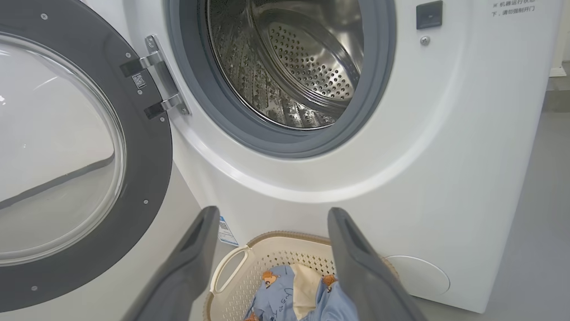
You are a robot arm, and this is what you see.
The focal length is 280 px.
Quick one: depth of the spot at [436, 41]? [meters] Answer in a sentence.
The picture puts the spot at [436, 41] at a depth of 0.289 m.
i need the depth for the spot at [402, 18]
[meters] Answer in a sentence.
The range from the camera to the spot at [402, 18] is 0.294 m.
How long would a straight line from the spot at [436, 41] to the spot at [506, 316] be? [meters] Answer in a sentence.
The estimated distance from the spot at [506, 316] to the spot at [436, 41] is 0.454 m.
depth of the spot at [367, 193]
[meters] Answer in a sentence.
From the look of it, the spot at [367, 193] is 0.401 m from the camera.
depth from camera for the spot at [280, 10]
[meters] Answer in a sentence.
Measured from the camera, the spot at [280, 10] is 0.695 m away.
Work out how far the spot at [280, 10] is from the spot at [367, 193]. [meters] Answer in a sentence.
The spot at [280, 10] and the spot at [367, 193] are 0.515 m apart.
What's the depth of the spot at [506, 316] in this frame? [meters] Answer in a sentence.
From the lens, the spot at [506, 316] is about 0.439 m away.
